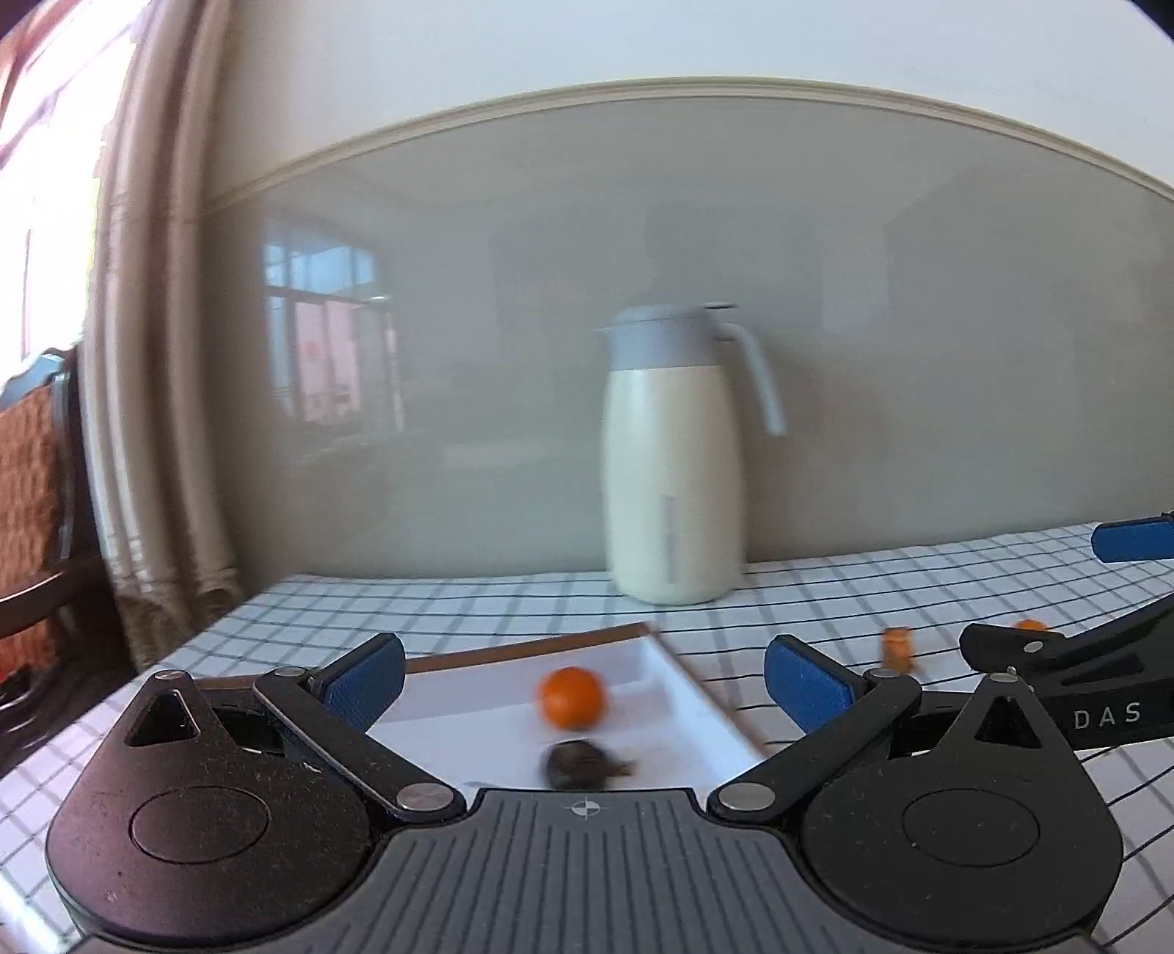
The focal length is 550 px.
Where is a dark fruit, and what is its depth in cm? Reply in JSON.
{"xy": [574, 762], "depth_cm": 26.1}
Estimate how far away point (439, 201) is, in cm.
55.6
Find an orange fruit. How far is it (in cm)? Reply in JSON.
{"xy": [571, 696], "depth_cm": 31.2}
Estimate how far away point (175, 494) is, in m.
0.57
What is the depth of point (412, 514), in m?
0.64
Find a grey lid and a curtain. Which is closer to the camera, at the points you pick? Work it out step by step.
Grey lid: pixel (663, 341), depth ≈ 46.0 cm
Curtain: pixel (140, 367), depth ≈ 50.8 cm
Comparison: 46.0 < 50.8
Closer to the camera: grey lid
